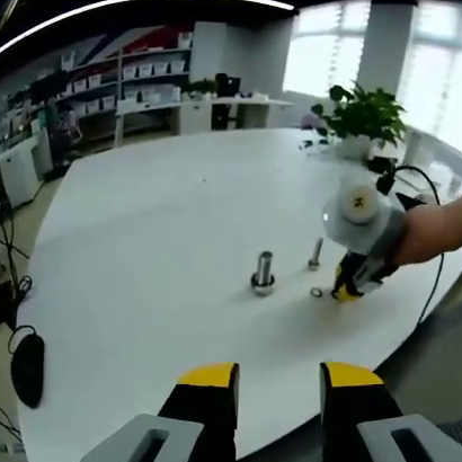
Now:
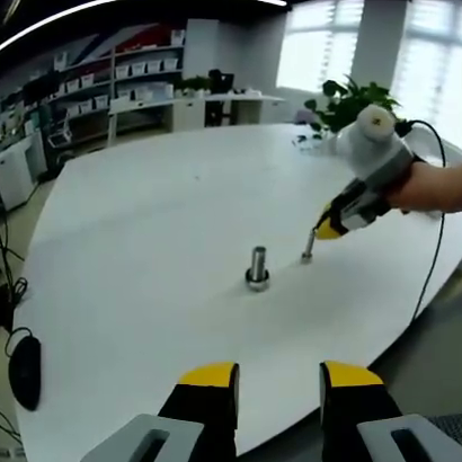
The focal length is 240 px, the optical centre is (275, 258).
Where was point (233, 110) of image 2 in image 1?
[240, 114]
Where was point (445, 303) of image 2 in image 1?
[450, 309]
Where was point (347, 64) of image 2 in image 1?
[354, 69]
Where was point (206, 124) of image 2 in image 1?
[213, 127]
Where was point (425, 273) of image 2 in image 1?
[431, 283]
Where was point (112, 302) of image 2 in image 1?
[116, 303]
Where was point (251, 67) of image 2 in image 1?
[258, 70]
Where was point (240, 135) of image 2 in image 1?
[246, 140]
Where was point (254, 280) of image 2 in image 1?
[259, 284]
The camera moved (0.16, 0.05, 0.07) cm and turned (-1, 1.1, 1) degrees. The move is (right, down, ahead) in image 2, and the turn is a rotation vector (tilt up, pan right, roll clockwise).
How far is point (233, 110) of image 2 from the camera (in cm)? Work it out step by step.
Same point in image 1: (240, 114)
Lens distortion: too large to triangulate
Depth by eye: about 331.8 cm
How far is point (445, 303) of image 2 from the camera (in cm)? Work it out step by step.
Same point in image 1: (450, 309)
Lens distortion: too large to triangulate
Depth by eye: about 38.3 cm
